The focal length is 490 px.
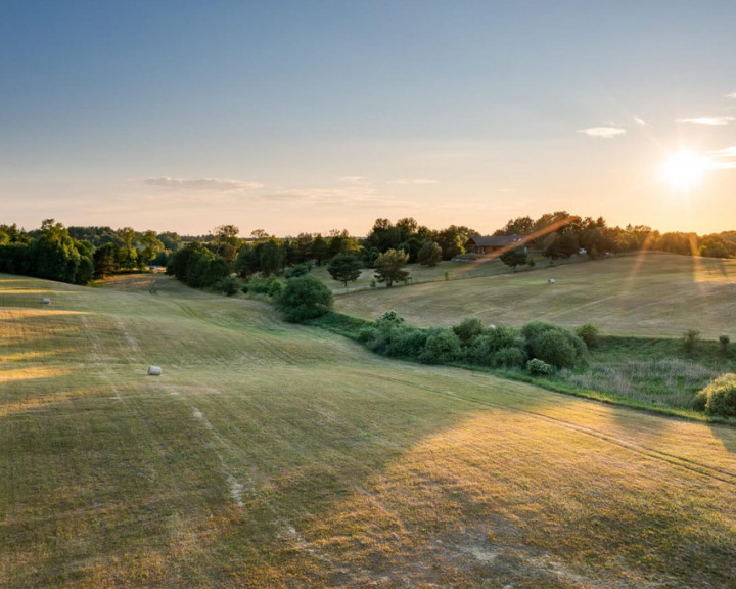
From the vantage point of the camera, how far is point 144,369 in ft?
87.2

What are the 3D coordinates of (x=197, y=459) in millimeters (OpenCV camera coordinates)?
(-4119, 3995, 11820)

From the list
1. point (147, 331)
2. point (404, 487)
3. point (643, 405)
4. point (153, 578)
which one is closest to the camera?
point (153, 578)

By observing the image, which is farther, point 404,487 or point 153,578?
point 404,487

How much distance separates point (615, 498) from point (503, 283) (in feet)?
229

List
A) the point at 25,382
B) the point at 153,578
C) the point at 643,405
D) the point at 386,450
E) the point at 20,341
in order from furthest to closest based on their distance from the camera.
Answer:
the point at 20,341 → the point at 643,405 → the point at 25,382 → the point at 386,450 → the point at 153,578

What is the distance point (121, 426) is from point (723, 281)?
71150 millimetres

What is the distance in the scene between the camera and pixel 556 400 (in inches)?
930

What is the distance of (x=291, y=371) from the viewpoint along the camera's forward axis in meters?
29.2

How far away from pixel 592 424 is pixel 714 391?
836 centimetres

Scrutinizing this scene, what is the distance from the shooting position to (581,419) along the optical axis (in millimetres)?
18984

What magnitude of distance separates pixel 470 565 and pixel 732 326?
1665 inches

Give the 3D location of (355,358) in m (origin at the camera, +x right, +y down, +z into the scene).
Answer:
(-1.01, 5.06, 38.66)

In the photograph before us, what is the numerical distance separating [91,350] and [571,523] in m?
30.5

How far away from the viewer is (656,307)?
50.8 metres

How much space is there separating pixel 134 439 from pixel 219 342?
1039 inches

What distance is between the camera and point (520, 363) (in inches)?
1355

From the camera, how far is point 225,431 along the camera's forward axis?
13.9 meters

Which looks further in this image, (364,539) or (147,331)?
(147,331)

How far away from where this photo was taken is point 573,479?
11859mm

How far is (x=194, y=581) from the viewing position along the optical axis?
25.0 ft

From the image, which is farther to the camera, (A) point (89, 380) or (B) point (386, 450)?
(A) point (89, 380)

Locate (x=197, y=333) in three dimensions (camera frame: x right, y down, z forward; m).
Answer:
(-14.13, 3.27, 40.56)
